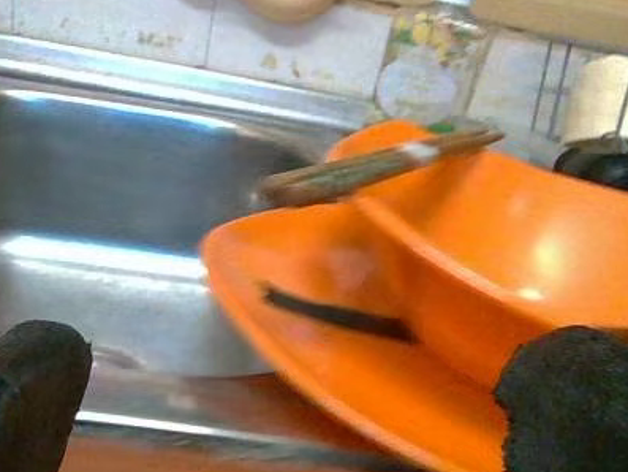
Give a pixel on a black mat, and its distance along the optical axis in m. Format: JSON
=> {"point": null, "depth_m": null}
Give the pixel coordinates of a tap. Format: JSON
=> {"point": null}
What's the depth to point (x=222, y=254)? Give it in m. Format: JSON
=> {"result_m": 0.252}
